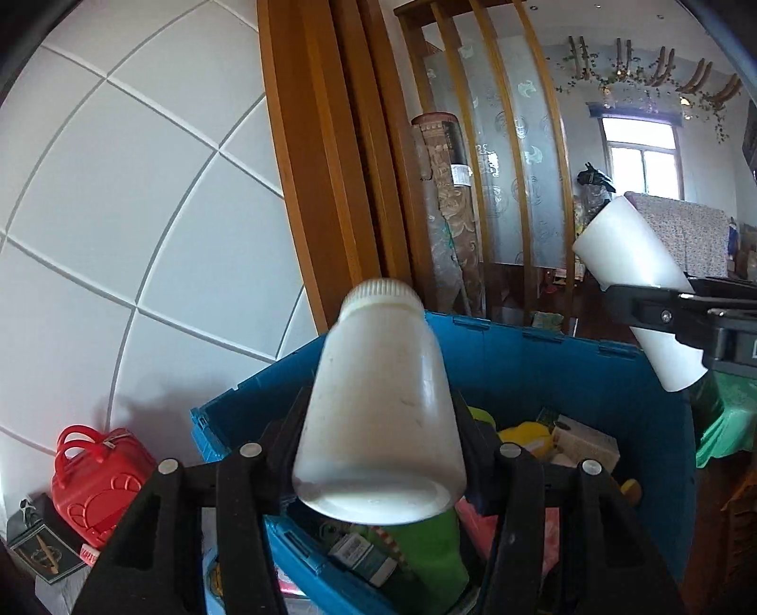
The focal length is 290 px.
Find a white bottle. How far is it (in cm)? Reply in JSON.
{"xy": [379, 455], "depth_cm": 6.7}
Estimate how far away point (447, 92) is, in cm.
108.6
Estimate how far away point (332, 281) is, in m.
0.758
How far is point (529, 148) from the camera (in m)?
1.002
